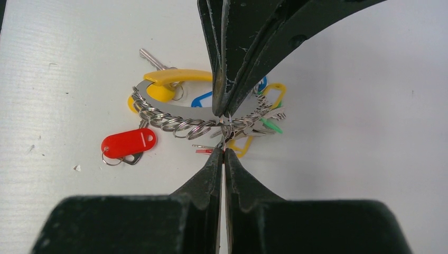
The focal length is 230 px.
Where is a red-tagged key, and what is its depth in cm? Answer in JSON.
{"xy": [128, 143], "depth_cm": 21.3}
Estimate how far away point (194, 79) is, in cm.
22.4
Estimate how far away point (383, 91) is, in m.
0.340
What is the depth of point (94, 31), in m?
0.217
